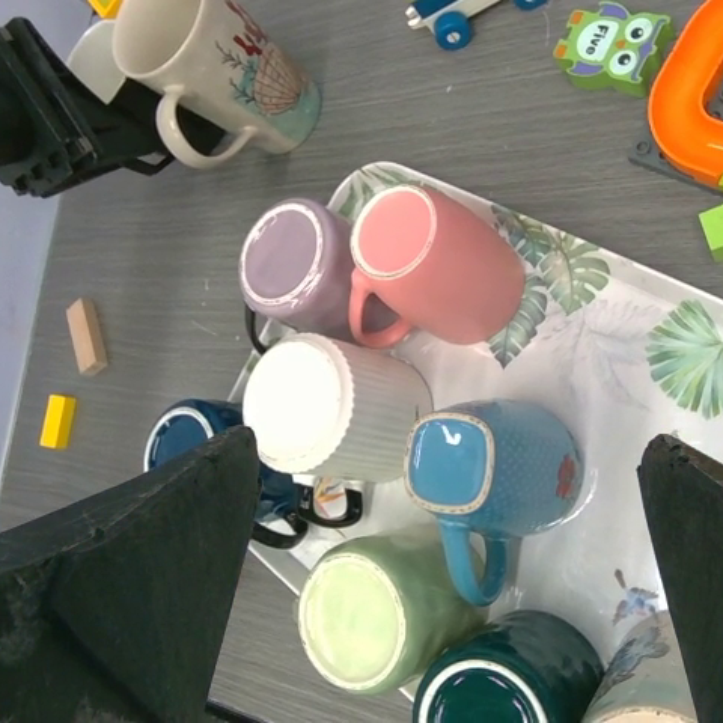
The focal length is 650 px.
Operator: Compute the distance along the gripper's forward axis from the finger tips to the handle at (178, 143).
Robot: 0.334 metres
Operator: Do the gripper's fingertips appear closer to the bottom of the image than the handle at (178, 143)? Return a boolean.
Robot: true
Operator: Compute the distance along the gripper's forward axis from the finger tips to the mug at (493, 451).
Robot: 0.091 metres
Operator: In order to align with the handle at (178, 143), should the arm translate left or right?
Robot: left
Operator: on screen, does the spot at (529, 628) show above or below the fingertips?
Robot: below
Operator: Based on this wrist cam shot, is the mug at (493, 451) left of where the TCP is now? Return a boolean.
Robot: false
